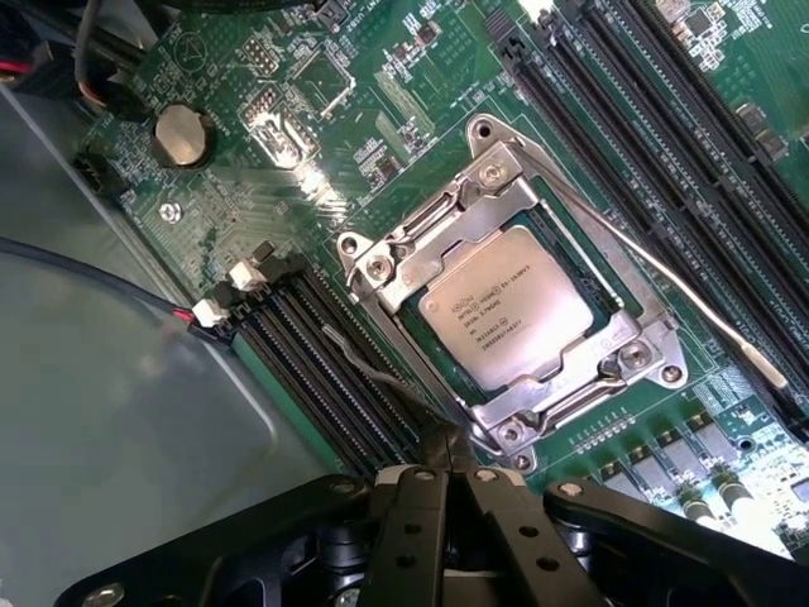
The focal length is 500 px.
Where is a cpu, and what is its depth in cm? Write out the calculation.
Position in the image: (504, 311)
Opposite edges: (450, 351), (561, 268)
Apparent size = √((561 − 450)² + (351 − 268)²) = 139 px
Physical size ≈ 4.3 cm
Depth = focal length × physical size ÷ apparent size = 500 × 4.3 ÷ 139 = 15.5 cm
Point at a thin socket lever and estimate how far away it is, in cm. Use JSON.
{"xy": [655, 262], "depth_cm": 14.4}
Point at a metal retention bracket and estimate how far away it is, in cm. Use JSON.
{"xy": [486, 209], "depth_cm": 14.9}
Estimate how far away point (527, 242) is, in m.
0.148
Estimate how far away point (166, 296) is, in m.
0.182
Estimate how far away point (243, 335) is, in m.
0.181
